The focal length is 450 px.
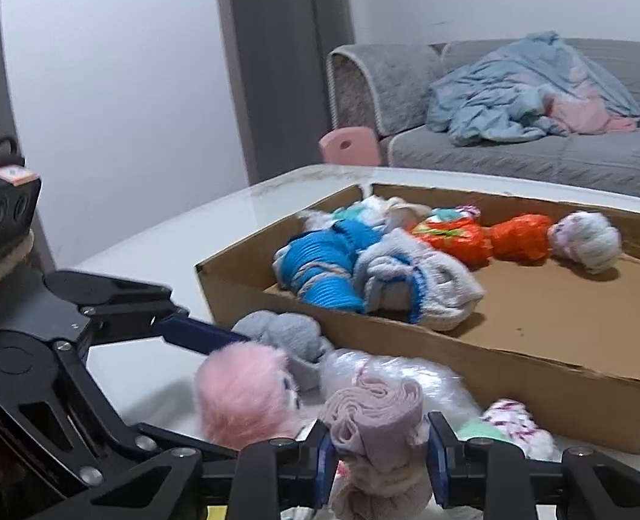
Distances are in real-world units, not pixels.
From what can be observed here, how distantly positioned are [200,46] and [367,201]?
1355mm

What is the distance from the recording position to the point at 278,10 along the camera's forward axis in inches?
79.01

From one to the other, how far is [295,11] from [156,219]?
125.9 centimetres

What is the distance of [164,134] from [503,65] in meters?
1.182

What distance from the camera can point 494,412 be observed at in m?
0.171

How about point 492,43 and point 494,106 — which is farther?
point 492,43

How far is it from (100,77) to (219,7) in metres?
0.539

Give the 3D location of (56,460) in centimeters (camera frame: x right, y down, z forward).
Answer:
(-8.5, 5.8, 11.2)

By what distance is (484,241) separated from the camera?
0.335 m

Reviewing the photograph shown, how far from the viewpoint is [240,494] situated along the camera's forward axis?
0.074m

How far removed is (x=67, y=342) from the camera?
173 mm

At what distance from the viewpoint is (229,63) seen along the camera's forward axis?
157.0 centimetres

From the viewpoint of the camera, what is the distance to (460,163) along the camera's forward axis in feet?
4.167

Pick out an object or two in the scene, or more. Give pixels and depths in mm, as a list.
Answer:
- fluffy pink ball (241, 391): 170 mm
- mauve rolled sock (378, 451): 108 mm
- grey sofa (565, 148): 1099 mm
- shallow cardboard box (595, 385): 149 mm

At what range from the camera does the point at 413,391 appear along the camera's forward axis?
5.00 inches

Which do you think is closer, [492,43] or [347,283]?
[347,283]

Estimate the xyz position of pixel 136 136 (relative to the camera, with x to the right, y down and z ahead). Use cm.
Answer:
(-61.1, -42.0, 136.5)

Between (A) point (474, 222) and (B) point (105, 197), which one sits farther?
(B) point (105, 197)
